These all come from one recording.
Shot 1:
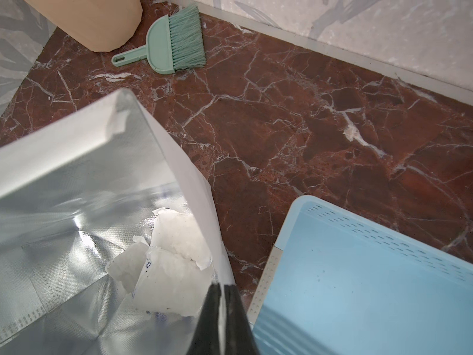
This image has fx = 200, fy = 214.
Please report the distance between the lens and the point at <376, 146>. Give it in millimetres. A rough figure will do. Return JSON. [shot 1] {"answer_mm": 317}
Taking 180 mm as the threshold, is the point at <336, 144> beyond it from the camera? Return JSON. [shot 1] {"answer": true}
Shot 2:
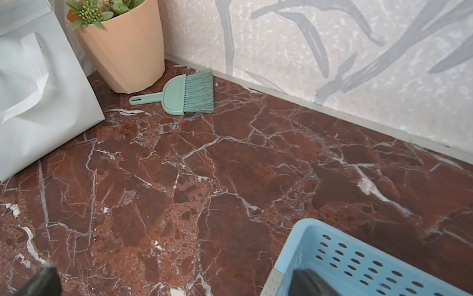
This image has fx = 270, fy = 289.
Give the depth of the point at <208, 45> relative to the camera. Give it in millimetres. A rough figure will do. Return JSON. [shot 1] {"answer_mm": 382}
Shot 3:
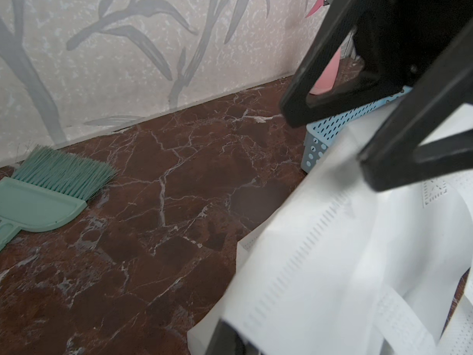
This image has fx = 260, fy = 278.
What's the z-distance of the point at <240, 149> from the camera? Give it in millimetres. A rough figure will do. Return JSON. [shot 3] {"answer_mm": 456}
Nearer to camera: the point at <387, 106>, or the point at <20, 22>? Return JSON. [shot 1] {"answer": "point at <387, 106>"}
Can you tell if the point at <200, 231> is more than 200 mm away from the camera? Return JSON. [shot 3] {"answer": true}
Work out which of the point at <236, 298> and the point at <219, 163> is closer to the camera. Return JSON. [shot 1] {"answer": "point at <236, 298>"}
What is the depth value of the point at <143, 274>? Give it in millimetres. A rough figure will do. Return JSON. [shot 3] {"answer_mm": 312}
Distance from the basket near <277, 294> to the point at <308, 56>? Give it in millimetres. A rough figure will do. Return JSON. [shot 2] {"answer_mm": 375}
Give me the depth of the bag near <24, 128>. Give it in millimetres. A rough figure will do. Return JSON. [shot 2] {"answer_mm": 427}
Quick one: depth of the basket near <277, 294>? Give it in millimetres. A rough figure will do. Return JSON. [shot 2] {"answer_mm": 286}
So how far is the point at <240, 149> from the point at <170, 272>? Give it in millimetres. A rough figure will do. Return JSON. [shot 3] {"answer_mm": 222}
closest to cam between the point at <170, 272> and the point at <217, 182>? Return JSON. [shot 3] {"answer": "point at <170, 272>"}
